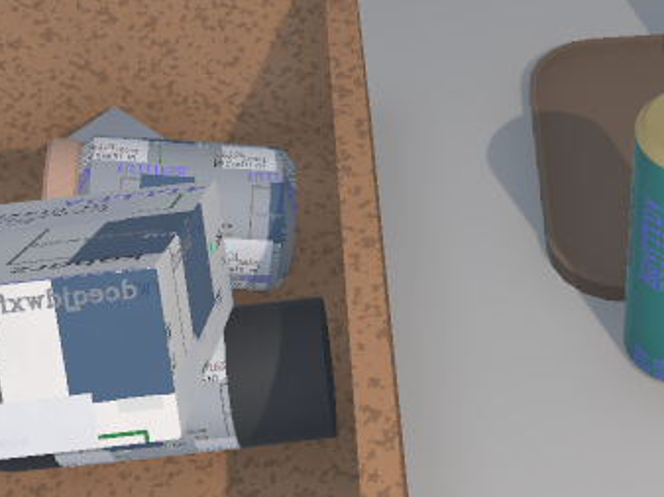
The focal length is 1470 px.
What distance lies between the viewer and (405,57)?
0.815 meters

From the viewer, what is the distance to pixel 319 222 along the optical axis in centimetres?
72.8

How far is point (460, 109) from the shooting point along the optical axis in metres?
0.781

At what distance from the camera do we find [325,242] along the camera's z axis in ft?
2.357

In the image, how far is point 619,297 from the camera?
26.55 inches

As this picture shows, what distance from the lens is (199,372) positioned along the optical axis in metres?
0.507

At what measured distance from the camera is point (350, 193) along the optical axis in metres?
0.572

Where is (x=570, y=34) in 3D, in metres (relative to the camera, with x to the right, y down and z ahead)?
(0.134, -0.120, 0.815)

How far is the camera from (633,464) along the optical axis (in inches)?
24.17

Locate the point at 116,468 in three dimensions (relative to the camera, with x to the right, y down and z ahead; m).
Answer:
(-0.092, 0.095, 0.638)

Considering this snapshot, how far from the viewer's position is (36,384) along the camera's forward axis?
0.454 meters

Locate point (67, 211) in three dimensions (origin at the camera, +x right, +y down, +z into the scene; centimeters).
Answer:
(-10.2, -1.5, 57.4)
